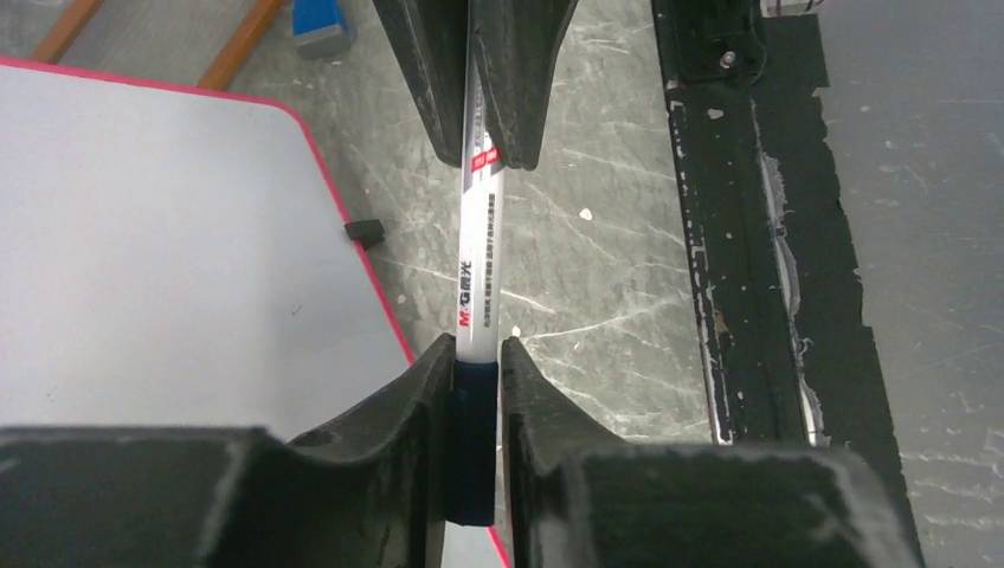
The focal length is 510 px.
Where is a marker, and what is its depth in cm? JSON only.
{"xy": [469, 490], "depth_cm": 11.7}
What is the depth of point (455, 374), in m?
0.120
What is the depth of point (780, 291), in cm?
37.0
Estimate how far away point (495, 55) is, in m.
0.099
